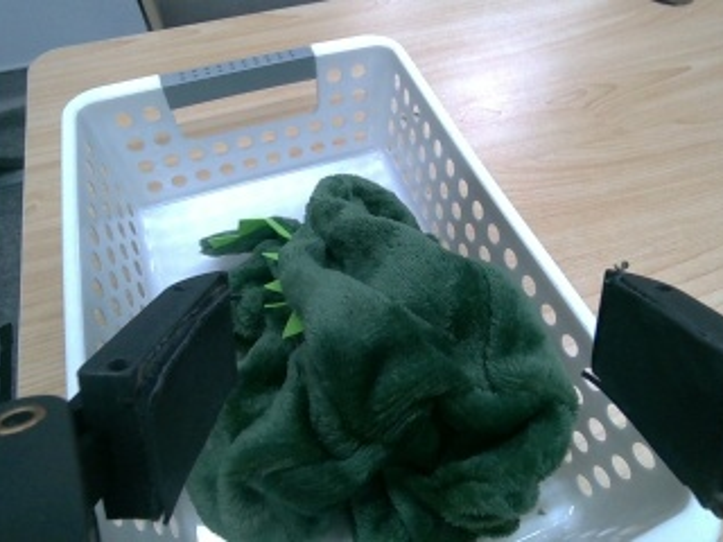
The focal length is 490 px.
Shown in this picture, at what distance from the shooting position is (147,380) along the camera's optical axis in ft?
0.217

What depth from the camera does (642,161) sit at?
32.1 cm

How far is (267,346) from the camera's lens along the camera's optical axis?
0.189 metres

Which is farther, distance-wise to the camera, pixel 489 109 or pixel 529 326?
pixel 489 109

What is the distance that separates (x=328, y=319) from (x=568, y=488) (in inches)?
5.12

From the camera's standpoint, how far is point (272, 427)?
15.2 cm

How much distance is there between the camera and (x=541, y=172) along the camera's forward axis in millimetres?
314

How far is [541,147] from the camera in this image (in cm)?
32.8

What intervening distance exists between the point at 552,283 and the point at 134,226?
21.6 centimetres

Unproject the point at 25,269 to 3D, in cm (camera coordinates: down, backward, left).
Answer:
(-0.1, -26.9, 18.4)

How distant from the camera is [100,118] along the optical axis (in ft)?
0.788

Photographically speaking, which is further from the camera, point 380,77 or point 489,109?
point 489,109

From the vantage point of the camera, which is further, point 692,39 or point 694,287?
point 692,39

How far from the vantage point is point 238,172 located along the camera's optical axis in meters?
0.294

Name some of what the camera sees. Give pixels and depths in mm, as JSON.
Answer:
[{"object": "cloth", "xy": [392, 382], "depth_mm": 149}]

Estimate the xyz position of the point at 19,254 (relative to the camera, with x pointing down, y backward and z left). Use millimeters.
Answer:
(-34, -986, 690)

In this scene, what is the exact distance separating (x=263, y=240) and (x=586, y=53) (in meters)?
0.315
